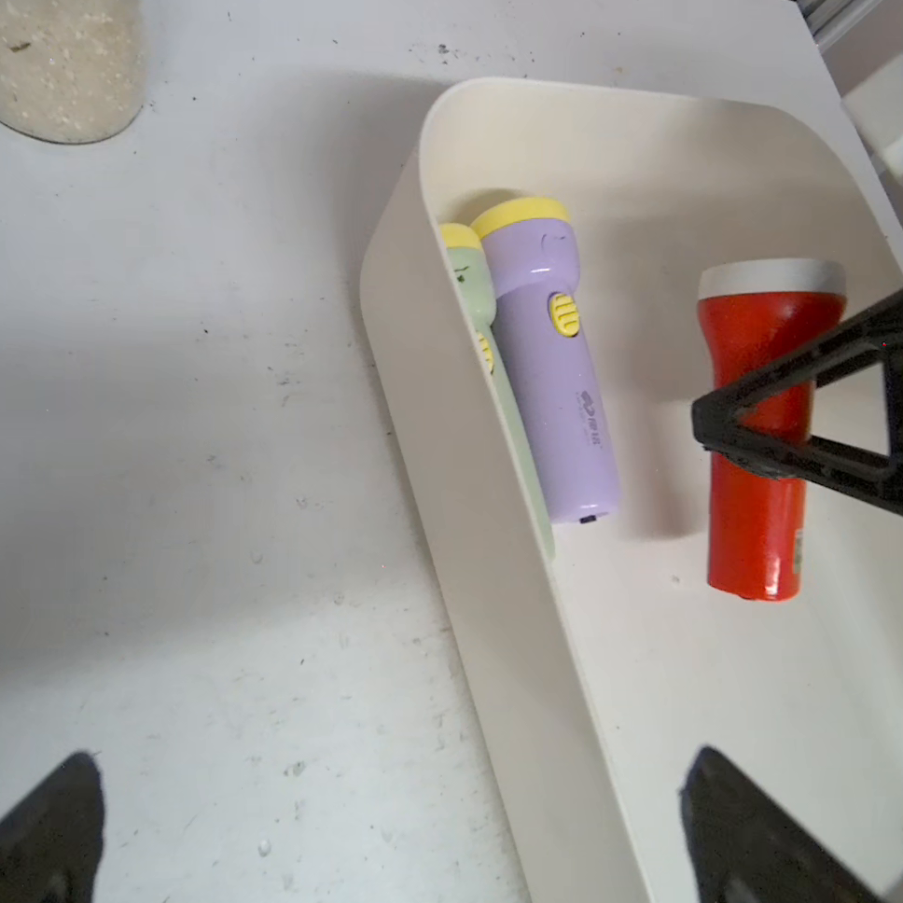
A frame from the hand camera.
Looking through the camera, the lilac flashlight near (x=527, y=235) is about 9.7 inches away.
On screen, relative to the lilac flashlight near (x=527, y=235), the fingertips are lower.
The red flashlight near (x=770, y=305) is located 8.3 inches from the end effector's fingertips.
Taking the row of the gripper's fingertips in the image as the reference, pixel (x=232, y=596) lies above it.
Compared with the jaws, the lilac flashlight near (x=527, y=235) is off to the right.
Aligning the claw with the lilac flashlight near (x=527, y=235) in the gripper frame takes 2.1 inches right and 1.5 inches up.
